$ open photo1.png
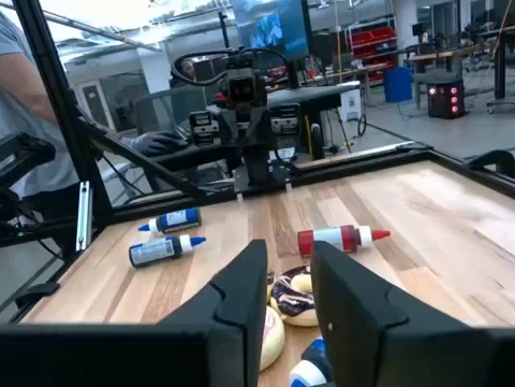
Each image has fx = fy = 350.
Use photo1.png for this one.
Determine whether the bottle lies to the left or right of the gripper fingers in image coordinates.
right
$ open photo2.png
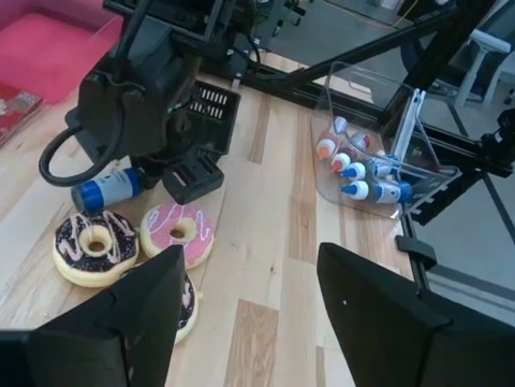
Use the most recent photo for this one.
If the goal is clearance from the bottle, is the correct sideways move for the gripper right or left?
right
